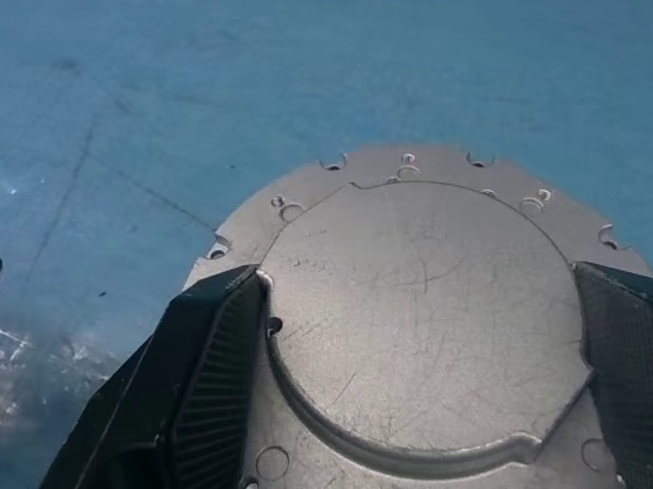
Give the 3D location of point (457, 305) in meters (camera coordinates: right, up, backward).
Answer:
(0.023, -0.011, -0.095)

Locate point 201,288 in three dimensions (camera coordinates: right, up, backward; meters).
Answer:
(-0.020, -0.007, -0.088)

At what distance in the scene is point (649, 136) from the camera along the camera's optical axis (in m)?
0.193

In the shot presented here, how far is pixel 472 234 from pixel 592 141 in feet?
0.393

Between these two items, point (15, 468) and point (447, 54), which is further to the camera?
point (447, 54)

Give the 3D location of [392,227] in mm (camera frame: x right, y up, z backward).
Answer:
(13, 3, -106)

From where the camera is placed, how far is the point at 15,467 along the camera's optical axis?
151 mm

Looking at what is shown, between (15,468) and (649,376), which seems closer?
(649,376)

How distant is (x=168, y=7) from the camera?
9.98 inches

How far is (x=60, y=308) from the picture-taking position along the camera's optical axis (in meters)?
0.175

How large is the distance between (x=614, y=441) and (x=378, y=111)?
0.506 feet

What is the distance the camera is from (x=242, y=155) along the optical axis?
20.3 cm

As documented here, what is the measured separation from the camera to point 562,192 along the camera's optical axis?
0.112 meters

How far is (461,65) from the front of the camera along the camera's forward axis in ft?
0.721

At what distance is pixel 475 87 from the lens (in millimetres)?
212

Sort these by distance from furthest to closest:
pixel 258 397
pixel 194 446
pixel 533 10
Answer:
pixel 533 10 > pixel 258 397 > pixel 194 446

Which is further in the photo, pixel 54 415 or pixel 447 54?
pixel 447 54

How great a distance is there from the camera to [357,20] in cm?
24.0

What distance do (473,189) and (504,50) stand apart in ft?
0.461

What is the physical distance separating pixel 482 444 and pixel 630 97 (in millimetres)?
178

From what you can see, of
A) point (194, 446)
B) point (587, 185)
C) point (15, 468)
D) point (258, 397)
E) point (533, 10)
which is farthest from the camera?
point (533, 10)

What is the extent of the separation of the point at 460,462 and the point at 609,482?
0.076 ft

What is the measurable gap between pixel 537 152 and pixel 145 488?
17.4 cm
